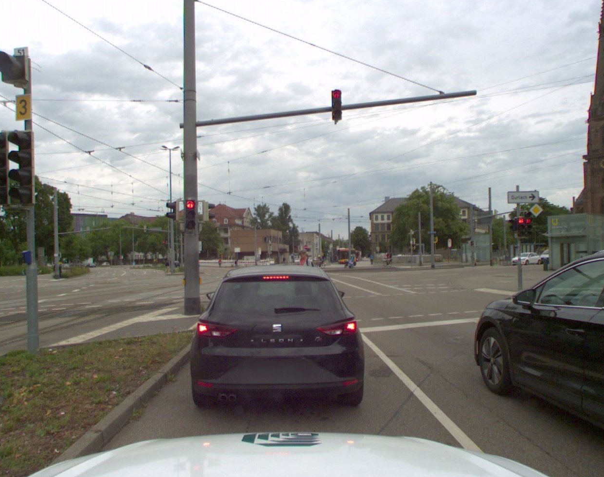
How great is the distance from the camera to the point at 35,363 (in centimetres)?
635

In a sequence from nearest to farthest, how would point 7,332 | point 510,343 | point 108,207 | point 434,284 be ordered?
point 510,343 < point 7,332 < point 434,284 < point 108,207

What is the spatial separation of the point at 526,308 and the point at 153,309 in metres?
12.4

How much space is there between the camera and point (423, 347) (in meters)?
8.00

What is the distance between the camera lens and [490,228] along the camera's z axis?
56.3 metres

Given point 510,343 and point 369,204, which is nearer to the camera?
point 510,343

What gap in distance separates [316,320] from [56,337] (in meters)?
7.45

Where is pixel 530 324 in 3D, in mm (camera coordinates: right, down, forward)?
(2181, 822, 4645)

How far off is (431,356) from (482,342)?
5.74 ft

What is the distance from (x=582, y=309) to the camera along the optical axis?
3.91m

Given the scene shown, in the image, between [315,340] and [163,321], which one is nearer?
[315,340]

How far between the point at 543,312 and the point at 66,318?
12702mm

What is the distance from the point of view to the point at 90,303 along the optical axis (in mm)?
18267

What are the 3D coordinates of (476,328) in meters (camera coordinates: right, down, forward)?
(2.11, 1.09, 5.83)

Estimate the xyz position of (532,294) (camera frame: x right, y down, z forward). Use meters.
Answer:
(2.24, 0.55, 4.74)

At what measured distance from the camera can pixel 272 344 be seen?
417 cm

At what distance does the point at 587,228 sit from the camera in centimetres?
3625

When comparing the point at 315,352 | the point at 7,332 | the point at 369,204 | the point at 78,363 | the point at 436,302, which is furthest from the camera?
the point at 369,204

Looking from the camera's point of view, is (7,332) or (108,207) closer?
(7,332)

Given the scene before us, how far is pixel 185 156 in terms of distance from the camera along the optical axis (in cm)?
1298

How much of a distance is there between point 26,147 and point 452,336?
8129 millimetres

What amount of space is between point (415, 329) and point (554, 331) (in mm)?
5906

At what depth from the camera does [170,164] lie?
2096 inches
